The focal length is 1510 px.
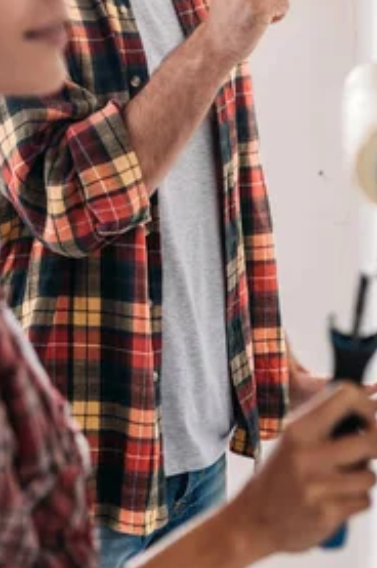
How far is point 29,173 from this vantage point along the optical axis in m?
1.60

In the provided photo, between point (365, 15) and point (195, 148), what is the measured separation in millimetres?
554

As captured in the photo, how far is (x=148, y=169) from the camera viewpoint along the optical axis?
5.10 feet

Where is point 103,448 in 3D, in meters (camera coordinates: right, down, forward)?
(-0.09, 0.18, 1.67)

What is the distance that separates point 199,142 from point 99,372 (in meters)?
0.30

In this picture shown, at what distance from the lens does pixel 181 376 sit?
5.68 ft

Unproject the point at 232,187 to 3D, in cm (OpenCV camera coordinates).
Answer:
(5, -11, 175)

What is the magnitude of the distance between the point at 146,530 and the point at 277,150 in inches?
37.5

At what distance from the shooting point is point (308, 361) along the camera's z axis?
2504mm

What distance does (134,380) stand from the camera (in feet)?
5.42

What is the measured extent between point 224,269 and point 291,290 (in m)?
0.73

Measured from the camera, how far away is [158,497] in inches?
66.0

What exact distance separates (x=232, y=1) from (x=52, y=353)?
451mm

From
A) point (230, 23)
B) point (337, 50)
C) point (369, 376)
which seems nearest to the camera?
point (230, 23)

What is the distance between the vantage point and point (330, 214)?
2.48 m

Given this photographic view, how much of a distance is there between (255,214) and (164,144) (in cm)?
30

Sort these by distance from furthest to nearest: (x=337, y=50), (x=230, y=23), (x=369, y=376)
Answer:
1. (x=337, y=50)
2. (x=369, y=376)
3. (x=230, y=23)

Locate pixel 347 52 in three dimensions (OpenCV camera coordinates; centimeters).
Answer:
(26, -37, 243)

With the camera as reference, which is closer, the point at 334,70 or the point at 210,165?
the point at 210,165

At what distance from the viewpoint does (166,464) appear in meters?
1.72

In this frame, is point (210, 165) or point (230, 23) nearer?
point (230, 23)

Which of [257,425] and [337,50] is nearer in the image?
[257,425]

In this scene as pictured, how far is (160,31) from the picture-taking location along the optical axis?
1748 millimetres
